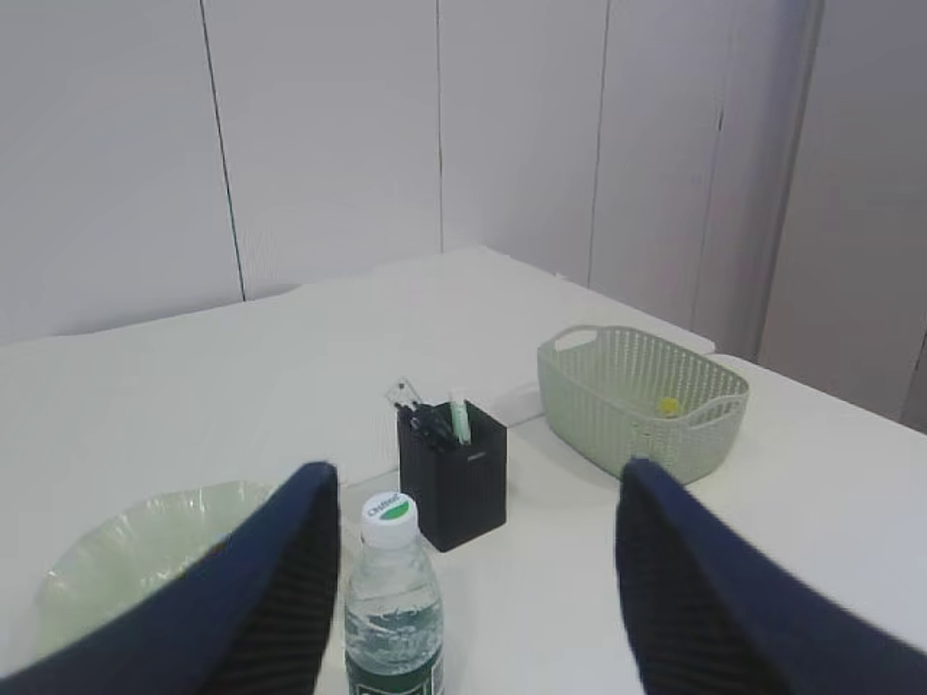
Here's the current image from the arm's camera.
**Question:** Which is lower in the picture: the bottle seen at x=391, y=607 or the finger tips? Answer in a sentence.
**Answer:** In the picture, the bottle seen at x=391, y=607 appears lower than the finger tips.

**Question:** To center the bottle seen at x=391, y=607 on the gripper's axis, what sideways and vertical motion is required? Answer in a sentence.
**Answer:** In the gripper frame, pointing the fingers straight at the bottle seen at x=391, y=607 calls for a shift of 4.6 centimeters left and 22.8 centimeters down.

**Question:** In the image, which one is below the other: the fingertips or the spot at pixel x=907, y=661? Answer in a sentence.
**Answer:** The spot at pixel x=907, y=661 appears below the fingertips in the image.

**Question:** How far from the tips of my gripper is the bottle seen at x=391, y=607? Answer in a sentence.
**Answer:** Right now, the bottle seen at x=391, y=607 is 32.3 centimeters from the gripper tips.

